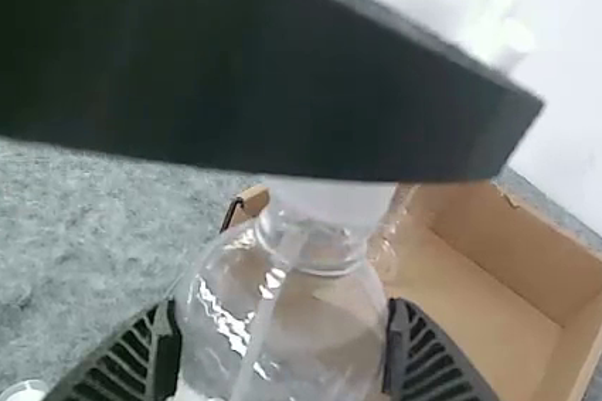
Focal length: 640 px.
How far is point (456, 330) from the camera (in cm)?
32.0
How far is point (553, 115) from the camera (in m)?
0.45
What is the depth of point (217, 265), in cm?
12.2
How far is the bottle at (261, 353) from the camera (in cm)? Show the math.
Real span ≈ 3.8 cm
Endpoints: (184, 351), (382, 357)
Span in pixels = √((382 - 184)² + (357 - 351)²) = 198 px
Depth = focal length × real span / span in pixels = 640 × 3.8 / 198 = 12.3 cm
